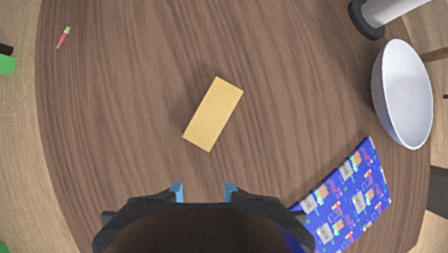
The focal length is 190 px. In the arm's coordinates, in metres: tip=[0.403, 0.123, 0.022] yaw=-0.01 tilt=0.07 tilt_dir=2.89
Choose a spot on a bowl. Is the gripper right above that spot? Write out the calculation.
Bowl: pixel (401, 94)
Going straight down, the gripper lands at: (208, 164)
Gap right in the image ≈ 0.381 m
Gap up in the image ≈ 0.132 m
Image right, in the arm's axes = (cos(yaw), sin(yaw)) = (cos(-0.01), sin(-0.01)) = (1.000, -0.010)
Image up, in the arm's axes = (-sin(yaw), cos(yaw)) = (0.010, 1.000)
Move = gap right · image right + gap up · image up = 0.381 · (1.000, -0.010) + 0.132 · (0.010, 1.000) = (0.382, 0.128) m
New position = tip + move = (0.403, 0.123) + (0.382, 0.128) = (0.785, 0.251) m
Distance to move = √(0.382² + 0.128²) = 0.403 m
Lined up (within 0.02 m)? 0.403 ≥ 0.02, so no
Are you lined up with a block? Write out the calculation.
Block: pixel (212, 114)
Going straight down, the gripper lands at: (208, 164)
Gap right in the image ≈ 0.006 m
Gap up in the image ≈ 0.067 m
Image right, in the arm's axes = (cos(yaw), sin(yaw)) = (cos(-0.01), sin(-0.01)) = (1.000, -0.010)
Image up, in the arm's axes = (-sin(yaw), cos(yaw)) = (0.010, 1.000)
Move = gap right · image right + gap up · image up = 0.006 · (1.000, -0.010) + 0.067 · (0.010, 1.000) = (0.007, 0.067) m
New position = tip + move = (0.403, 0.123) + (0.007, 0.067) = (0.410, 0.190) m
Distance to move = √(0.007² + 0.067²) = 0.067 m
Lined up (within 0.02 m)? 0.067 ≥ 0.02, so no
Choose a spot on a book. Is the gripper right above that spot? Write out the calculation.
Book: pixel (345, 202)
Going straight down, the gripper lands at: (208, 164)
Gap right in the image ≈ 0.225 m
Gap up in the image ≈ -0.064 m
Image right, in the arm's axes = (cos(yaw), sin(yaw)) = (cos(-0.01), sin(-0.01)) = (1.000, -0.010)
Image up, in the arm's axes = (-sin(yaw), cos(yaw)) = (0.010, 1.000)
Move = gap right · image right + gap up · image up = 0.225 · (1.000, -0.010) + (-0.064) · (0.010, 1.000) = (0.224, -0.066) m
New position = tip + move = (0.403, 0.123) + (0.224, -0.066) = (0.627, 0.057) m
Distance to move = √(0.224² + (-0.066)²) = 0.234 m
Lined up (within 0.02 m)? 0.234 ≥ 0.02, so no
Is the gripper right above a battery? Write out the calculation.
Battery: pixel (63, 37)
Going straight down, the gripper lands at: (208, 164)
Gap right in the image ≈ -0.267 m
Gap up in the image ≈ 0.228 m
Image right, in the arm's axes = (cos(yaw), sin(yaw)) = (cos(-0.01), sin(-0.01)) = (1.000, -0.010)
Image up, in the arm's axes = (-sin(yaw), cos(yaw)) = (0.010, 1.000)
Move = gap right · image right + gap up · image up = -0.267 · (1.000, -0.010) + 0.228 · (0.010, 1.000) = (-0.265, 0.231) m
New position = tip + move = (0.403, 0.123) + (-0.265, 0.231) = (0.138, 0.354) m
Distance to move = √((-0.265)² + 0.231²) = 0.352 m
Lined up (within 0.02 m)? 0.352 ≥ 0.02, so no
